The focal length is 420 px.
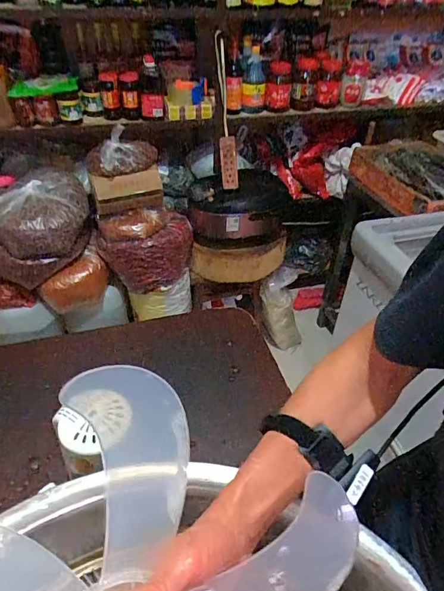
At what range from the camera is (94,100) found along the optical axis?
1329 millimetres

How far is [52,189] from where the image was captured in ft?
4.357

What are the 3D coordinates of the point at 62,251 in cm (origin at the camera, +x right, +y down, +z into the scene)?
(-50.4, -13.8, 133.3)

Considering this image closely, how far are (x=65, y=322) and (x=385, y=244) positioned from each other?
101.9 cm

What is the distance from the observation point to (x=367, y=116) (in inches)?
58.82

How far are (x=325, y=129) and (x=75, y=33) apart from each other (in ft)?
2.917

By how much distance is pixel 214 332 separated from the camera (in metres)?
0.885

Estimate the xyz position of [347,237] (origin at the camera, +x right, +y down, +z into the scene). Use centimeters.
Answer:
(48.3, -22.3, 162.1)

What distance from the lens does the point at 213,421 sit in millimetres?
743

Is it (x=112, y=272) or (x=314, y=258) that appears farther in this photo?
(x=314, y=258)

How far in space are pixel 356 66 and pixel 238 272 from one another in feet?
2.574

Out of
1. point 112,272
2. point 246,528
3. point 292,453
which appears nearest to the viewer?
point 246,528

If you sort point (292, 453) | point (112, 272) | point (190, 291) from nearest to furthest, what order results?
point (292, 453)
point (112, 272)
point (190, 291)

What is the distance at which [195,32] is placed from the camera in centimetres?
138.9

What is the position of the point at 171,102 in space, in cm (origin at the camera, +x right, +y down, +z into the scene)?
(-16.0, -61.5, 134.6)

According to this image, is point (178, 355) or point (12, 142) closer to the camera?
point (178, 355)

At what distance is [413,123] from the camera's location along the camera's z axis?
4.776 feet

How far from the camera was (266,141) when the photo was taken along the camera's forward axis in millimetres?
1545

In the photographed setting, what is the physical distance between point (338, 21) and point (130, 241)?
0.907m

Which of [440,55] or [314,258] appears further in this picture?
[314,258]

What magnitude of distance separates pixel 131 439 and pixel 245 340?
1.172 ft

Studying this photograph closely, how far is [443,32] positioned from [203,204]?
1052 millimetres

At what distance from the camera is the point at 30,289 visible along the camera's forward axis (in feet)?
4.454
